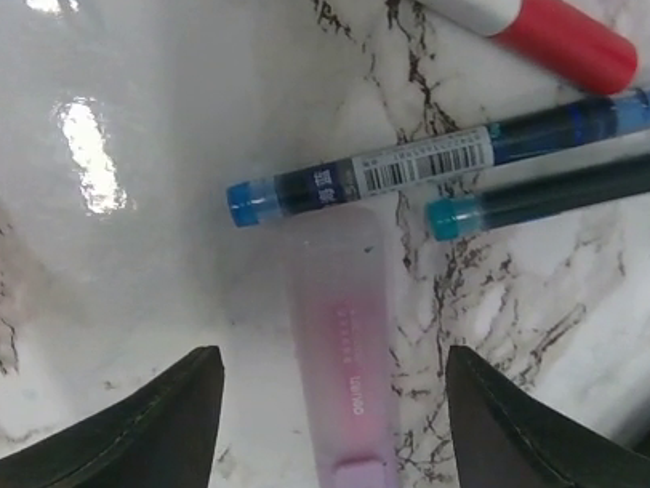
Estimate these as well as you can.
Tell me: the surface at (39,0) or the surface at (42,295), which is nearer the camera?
surface at (39,0)
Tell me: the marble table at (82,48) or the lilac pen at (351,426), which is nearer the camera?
marble table
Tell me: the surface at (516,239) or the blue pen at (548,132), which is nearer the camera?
blue pen at (548,132)
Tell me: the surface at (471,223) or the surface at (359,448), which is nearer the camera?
surface at (471,223)
